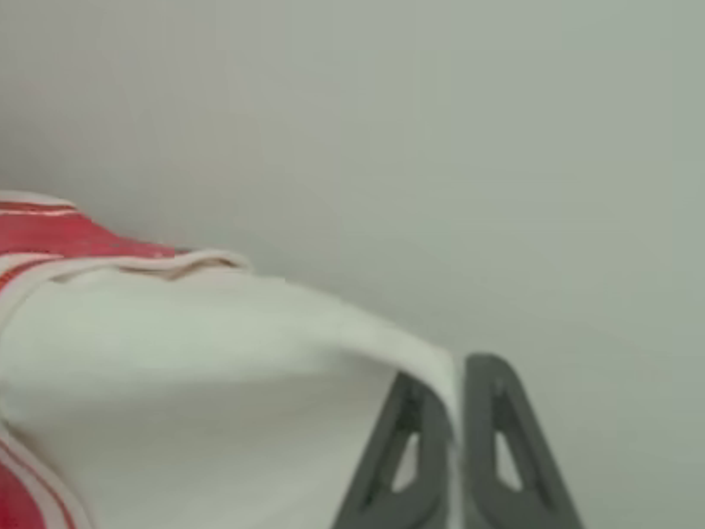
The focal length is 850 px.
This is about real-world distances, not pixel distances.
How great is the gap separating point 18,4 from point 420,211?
0.427 ft

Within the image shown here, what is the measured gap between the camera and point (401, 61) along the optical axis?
0.229 metres

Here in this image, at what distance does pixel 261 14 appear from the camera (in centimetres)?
23.6

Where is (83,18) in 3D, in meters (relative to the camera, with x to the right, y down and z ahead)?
(-0.075, -0.070, 0.254)

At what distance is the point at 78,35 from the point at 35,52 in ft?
0.053

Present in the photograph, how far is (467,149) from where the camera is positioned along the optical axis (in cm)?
23.4

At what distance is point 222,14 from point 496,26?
0.248 ft

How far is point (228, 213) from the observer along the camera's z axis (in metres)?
0.267

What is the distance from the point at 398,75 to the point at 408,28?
13mm

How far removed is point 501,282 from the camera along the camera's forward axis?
247 mm

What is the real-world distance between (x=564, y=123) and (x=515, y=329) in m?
0.065

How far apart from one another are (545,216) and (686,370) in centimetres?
6.4

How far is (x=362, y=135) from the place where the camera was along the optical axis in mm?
242

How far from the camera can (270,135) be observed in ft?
0.824

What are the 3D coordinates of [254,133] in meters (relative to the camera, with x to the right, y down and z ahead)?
(-0.028, -0.038, 0.253)

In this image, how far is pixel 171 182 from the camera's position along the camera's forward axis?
26.8cm

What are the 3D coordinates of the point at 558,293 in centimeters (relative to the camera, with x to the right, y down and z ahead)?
(6.1, 0.8, 24.3)

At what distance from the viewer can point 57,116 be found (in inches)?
10.67
